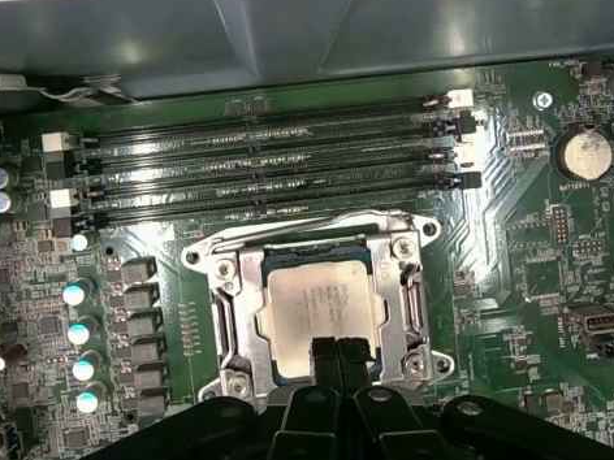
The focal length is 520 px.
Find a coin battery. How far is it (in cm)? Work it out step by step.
Location: (582, 153)
Opposite edges: (563, 133), (604, 175)
Apparent span = √((604 − 563)² + (175 − 133)²) = 59 px
Real span ≈ 2.3 cm
Distance from the camera = focal length × real span ÷ apparent span = 520 × 2.3 ÷ 59 = 20.3 cm
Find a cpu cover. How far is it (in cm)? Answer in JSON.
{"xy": [226, 316], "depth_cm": 19.8}
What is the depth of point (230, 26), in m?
0.120
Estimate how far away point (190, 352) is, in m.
0.202
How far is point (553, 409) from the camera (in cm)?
21.0
